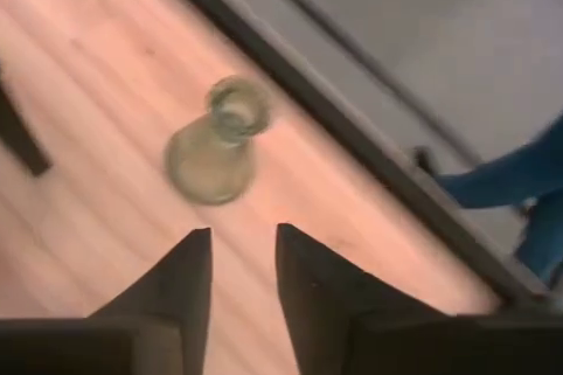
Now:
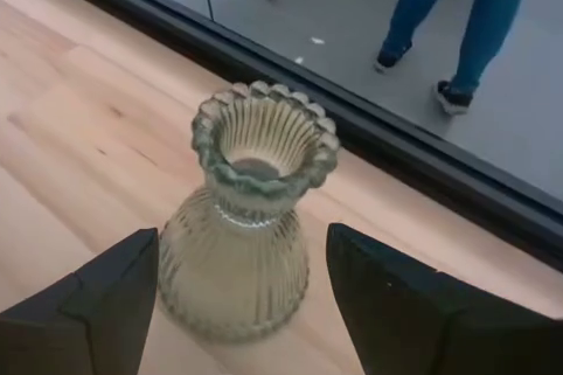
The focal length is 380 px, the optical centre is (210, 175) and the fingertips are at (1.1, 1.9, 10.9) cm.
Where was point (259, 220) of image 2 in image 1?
[231, 143]
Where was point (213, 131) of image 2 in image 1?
[220, 94]
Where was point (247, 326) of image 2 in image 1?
[213, 196]
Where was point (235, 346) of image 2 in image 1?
[205, 205]
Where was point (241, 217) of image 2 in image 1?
[223, 139]
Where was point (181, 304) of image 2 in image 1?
[181, 178]
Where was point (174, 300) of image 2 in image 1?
[178, 176]
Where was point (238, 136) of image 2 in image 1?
[231, 104]
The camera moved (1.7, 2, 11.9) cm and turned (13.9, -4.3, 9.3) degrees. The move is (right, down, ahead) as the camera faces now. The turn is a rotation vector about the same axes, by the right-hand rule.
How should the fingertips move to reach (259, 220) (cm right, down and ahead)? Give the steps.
Match in image 1: (231, 143)
Lens distortion: small
With the camera's turn undone = (231, 143) rotated by (-13.9, 4.3, -9.3) degrees = (262, 230)
Disparity in y = 230 − 220 = 10 px
Pixels from centre = 230 − 175 = 55 px
Depth = (focal length × move down − pixels from centre × move ahead) ÷ disparity = (380 × 2 − 55 × 11.9) ÷ 10 = (760 − 654.5) ÷ 10 = 105.5 ÷ 10 = 10.6 cm
Right of the camera = (x − centre x) × depth ÷ focal length = (259 − 210) × 10.6 ÷ 380 = 1.4 cm
Down from the camera = (y − centre y) × depth ÷ focal length = (220 − 175) × 10.6 ÷ 380 = 1.3 cm
Offset = (right, down, depth) − fingertips = (1.4, 1.3, 10.6) − (1.1, 1.9, 10.9) = (0.3, -0.6, -0.3) cm
Between the fingers? yes
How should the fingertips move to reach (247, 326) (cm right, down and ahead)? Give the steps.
Match in image 1: (213, 196)
Lens distortion: small
With the camera's turn undone = (213, 196) rotated by (-13.9, 4.3, -9.3) degrees = (254, 288)
Disparity in y = 288 − 326 = -38 px
Pixels from centre = 288 − 175 = 113 px
Depth = (focal length × move down − pixels from centre × move ahead) ÷ disparity = (380 × 2 − 113 × 11.9) ÷ (-38) = (760 − 1344.7) ÷ (-38) = -584.7 ÷ (-38) = 15.4 cm
Right of the camera = (x − centre x) × depth ÷ focal length = (247 − 210) × 15.4 ÷ 380 = 1.5 cm
Down from the camera = (y − centre y) × depth ÷ focal length = (326 − 175) × 15.4 ÷ 380 = 6.1 cm
Offset = (right, down, depth) − fingertips = (1.5, 6.1, 15.4) − (1.1, 1.9, 10.9) = (0.4, 4.2, 4.5) cm
Between the fingers? no
